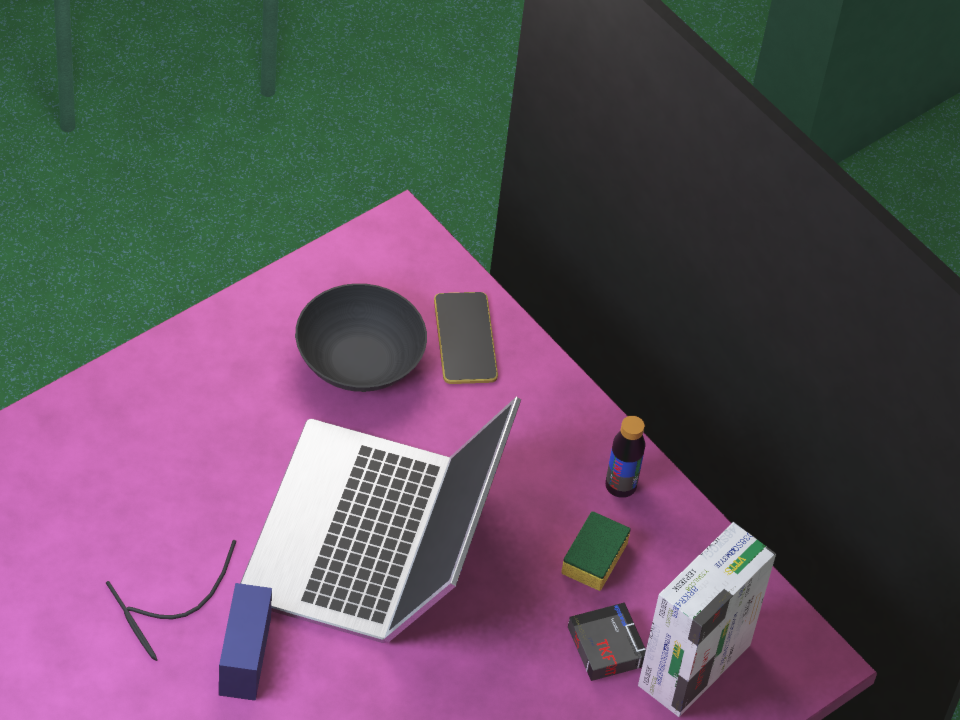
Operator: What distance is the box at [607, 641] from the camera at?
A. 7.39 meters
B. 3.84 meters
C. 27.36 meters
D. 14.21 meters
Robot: B. 3.84 meters
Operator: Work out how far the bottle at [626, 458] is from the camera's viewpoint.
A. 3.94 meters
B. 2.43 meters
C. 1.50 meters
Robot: A. 3.94 meters
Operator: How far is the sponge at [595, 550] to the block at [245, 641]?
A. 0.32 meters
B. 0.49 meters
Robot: B. 0.49 meters
